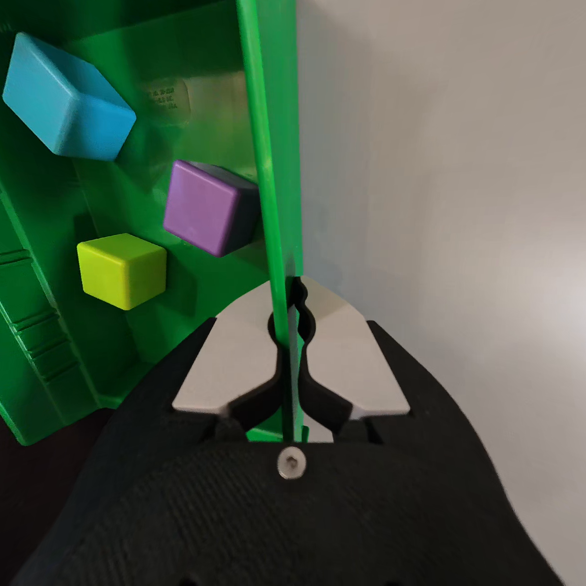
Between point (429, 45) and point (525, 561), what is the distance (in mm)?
187

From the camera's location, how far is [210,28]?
130 millimetres

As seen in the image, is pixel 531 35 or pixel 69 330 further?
pixel 69 330

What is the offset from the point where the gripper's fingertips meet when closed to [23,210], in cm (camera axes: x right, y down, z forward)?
(-17.9, -4.8, 1.8)

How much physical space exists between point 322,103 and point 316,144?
2.0cm

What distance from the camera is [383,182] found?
14.9 cm

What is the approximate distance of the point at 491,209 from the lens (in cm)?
14.0

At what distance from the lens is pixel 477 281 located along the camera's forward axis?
0.16 metres

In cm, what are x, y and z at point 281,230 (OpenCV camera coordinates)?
(-0.4, -2.2, 8.6)

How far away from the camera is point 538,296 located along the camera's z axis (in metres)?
0.15

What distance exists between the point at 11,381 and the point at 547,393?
0.37 m

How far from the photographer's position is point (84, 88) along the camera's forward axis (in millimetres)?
133

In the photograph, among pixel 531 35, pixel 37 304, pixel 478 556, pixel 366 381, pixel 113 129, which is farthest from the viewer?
pixel 37 304

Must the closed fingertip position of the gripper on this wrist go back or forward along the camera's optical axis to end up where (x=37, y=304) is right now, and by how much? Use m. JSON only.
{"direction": "forward", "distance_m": 0.031}

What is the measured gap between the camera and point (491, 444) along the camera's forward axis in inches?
7.94

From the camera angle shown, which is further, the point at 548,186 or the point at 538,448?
the point at 538,448

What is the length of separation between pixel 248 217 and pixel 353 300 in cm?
9.6

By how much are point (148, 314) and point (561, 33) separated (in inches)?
11.94

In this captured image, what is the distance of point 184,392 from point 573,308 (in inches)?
8.52

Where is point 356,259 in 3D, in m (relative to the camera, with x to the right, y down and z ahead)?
(0.044, -0.023, 0.172)

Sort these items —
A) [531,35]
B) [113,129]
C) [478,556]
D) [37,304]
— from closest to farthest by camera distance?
[478,556], [531,35], [113,129], [37,304]

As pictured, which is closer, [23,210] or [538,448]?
[23,210]

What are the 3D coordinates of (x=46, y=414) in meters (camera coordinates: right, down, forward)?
(-0.185, 0.091, 0.185)

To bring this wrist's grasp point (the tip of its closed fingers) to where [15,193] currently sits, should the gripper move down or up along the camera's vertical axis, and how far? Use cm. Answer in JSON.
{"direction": "up", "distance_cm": 5.8}

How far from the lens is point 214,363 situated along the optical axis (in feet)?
0.25

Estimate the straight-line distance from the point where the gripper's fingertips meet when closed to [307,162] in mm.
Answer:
76

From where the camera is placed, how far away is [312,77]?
13.8cm
